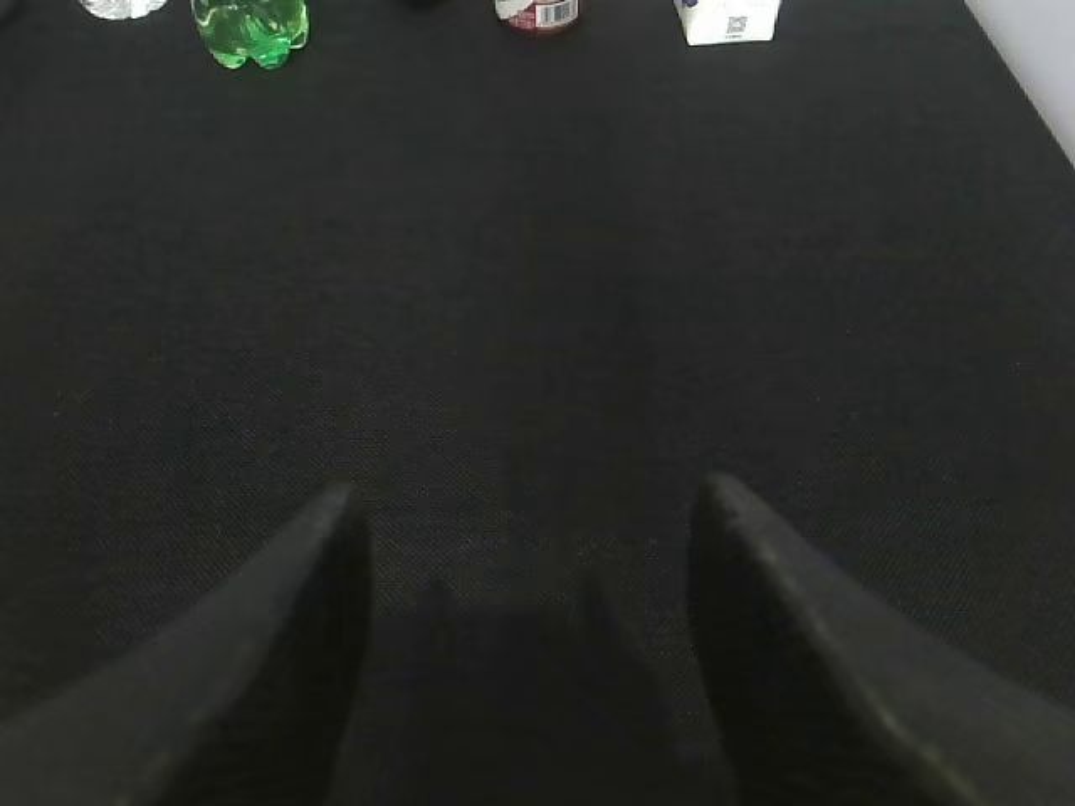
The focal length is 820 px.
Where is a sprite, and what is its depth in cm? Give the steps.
Position in the image: (251, 32)
Edges: (200, 35), (309, 35)
Apparent size = 309 - 200 = 109 px
Actual size ≈ 5.4 cm
Distance from the camera = focal length × actual size / apparent size = 820 × 5.4 / 109 = 40.6 cm
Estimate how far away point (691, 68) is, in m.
0.436
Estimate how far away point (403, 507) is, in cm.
28.2
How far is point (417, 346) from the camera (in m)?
0.324
